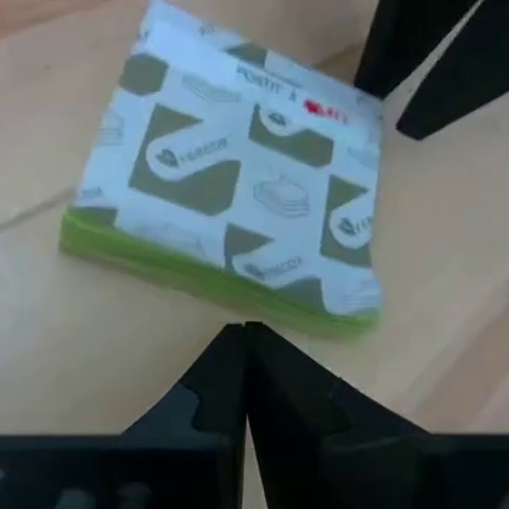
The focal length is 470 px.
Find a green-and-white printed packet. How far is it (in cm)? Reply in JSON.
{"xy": [232, 174], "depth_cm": 11.5}
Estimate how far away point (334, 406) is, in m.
0.065
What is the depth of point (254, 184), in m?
0.115
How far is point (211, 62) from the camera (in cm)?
12.4
